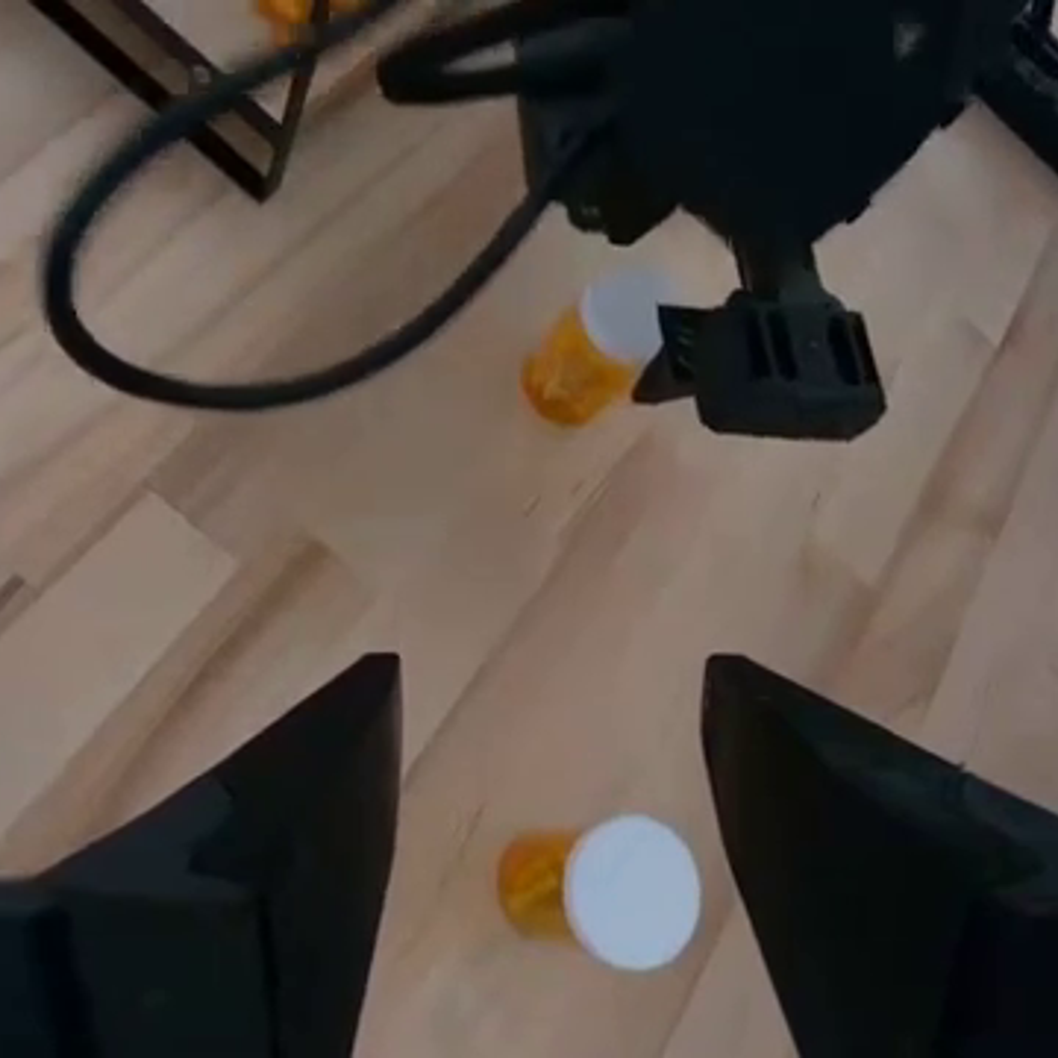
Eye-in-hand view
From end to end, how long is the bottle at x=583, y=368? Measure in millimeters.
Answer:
close to 72 mm
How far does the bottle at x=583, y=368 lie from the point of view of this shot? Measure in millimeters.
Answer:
The camera is 368 mm from the bottle at x=583, y=368.
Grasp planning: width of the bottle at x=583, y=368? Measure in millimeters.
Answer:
I'd say 37 mm.
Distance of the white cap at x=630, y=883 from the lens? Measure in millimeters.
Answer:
293 mm.
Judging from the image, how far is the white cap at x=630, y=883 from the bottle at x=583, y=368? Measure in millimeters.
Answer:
About 188 mm apart.
